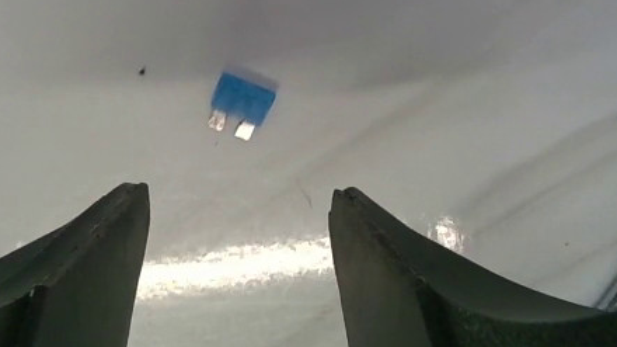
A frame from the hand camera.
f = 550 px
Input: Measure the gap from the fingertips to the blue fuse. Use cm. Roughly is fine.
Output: 4 centimeters
